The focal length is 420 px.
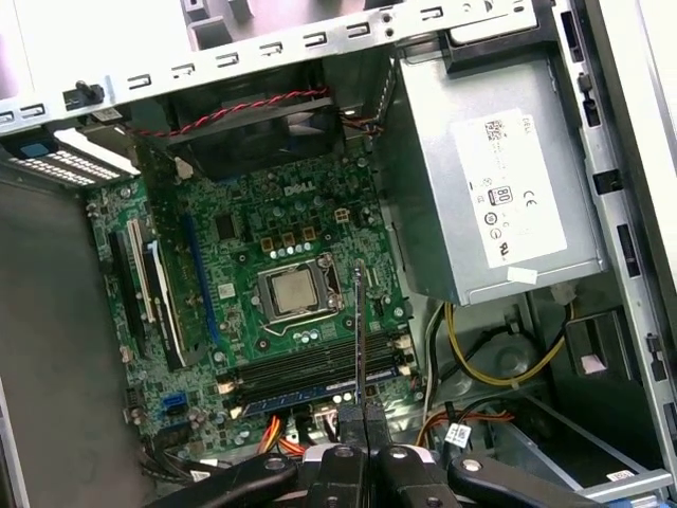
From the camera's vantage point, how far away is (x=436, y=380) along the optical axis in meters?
0.348

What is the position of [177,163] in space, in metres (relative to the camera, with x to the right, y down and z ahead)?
(-0.126, -0.075, 0.330)

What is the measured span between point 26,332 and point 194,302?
4.13 inches

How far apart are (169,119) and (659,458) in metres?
0.307

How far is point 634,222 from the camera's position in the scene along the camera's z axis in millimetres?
206

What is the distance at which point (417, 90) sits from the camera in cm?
21.9

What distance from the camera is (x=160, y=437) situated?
31.7 cm

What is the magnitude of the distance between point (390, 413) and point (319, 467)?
26.5cm

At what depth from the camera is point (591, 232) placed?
0.707 ft

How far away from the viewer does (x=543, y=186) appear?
0.216 metres

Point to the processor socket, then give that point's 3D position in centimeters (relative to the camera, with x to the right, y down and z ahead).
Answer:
(297,291), at (-3.2, 2.7, 34.9)

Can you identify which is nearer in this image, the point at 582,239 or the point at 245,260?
the point at 582,239

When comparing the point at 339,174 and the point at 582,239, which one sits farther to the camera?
the point at 339,174

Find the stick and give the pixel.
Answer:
(360, 329)

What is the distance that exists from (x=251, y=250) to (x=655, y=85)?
0.930 feet

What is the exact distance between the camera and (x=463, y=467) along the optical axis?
103 mm

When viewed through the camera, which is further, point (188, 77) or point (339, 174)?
point (339, 174)

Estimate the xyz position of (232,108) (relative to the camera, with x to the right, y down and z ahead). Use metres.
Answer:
(-0.052, -0.075, 0.209)

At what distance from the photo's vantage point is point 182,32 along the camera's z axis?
0.362 m
